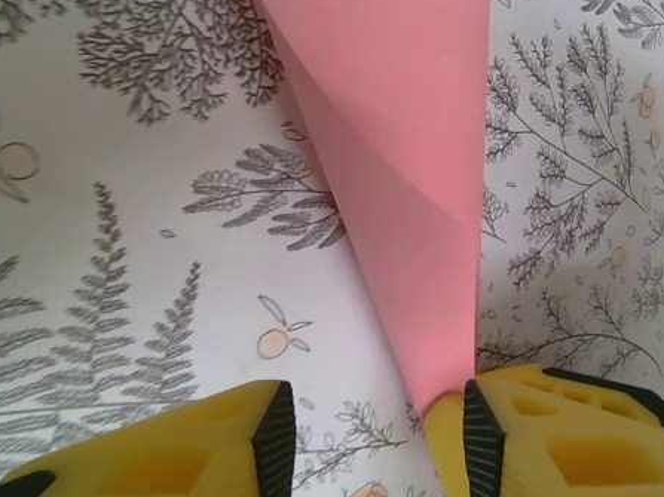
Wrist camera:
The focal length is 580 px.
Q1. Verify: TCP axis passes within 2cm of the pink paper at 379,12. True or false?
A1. False.

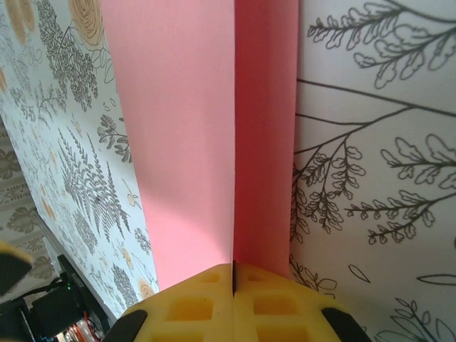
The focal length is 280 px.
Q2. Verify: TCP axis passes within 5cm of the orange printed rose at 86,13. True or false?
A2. False.

